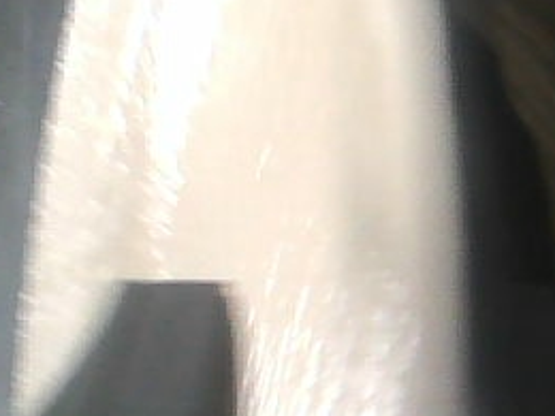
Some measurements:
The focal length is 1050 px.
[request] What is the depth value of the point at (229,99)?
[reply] Its depth is about 0.220 metres.
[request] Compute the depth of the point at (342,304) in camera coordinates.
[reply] Approximately 0.169 metres.
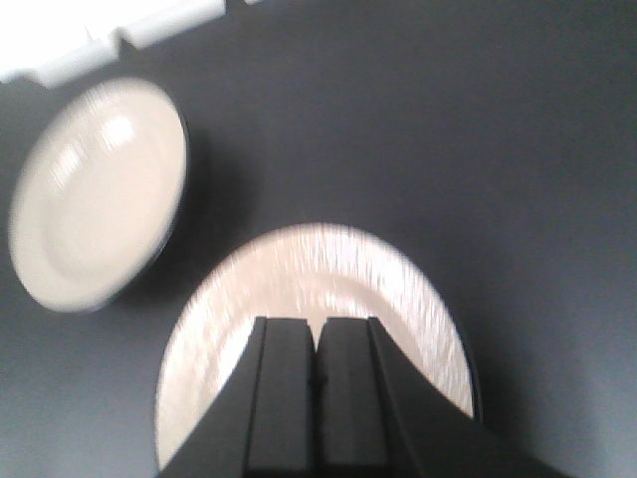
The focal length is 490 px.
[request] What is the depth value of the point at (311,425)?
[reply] Its depth is about 0.080 metres.
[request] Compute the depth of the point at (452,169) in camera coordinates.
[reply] Approximately 0.368 metres.
